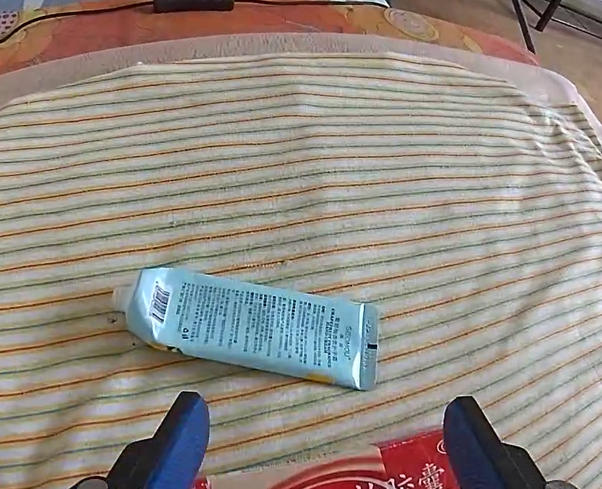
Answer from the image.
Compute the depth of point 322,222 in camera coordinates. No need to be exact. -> About 21 cm.
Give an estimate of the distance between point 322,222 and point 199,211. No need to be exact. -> About 6 cm.
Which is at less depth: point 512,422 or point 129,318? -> Point 129,318.
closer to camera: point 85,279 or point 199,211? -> Point 85,279.
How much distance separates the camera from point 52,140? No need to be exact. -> About 20 cm.
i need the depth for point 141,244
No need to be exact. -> About 19 cm.
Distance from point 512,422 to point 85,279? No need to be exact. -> About 20 cm.
